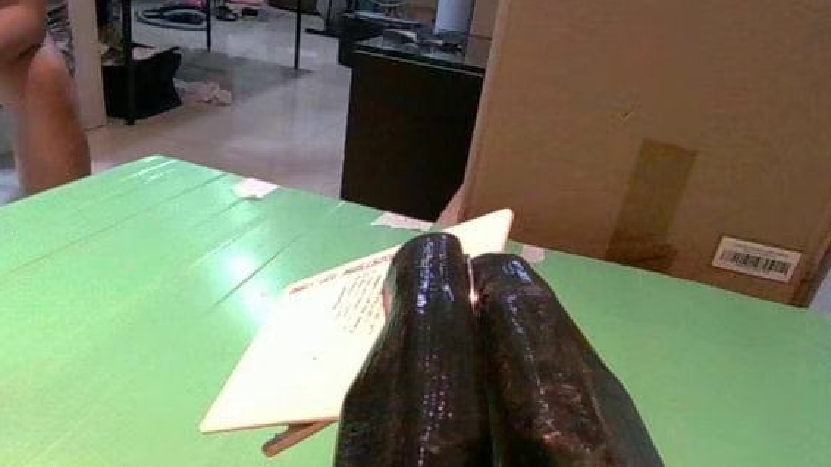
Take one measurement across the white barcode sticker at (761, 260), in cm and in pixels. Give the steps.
True size ≈ 6.6 cm
Endpoints: (717, 251), (795, 268)
Size in pixels = √((795 − 717)² + (268 − 251)²) = 80 px
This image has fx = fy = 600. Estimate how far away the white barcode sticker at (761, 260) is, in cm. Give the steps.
Depth = focal length × true size ÷ size in pixels = 600 × 6.6 ÷ 80 = 49.5 cm
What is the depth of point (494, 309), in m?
0.076
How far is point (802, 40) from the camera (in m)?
0.444
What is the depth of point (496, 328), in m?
0.073
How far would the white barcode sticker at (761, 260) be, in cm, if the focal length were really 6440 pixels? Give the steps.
Depth = focal length × true size ÷ size in pixels = 6440 × 6.6 ÷ 80 = 531.3 cm
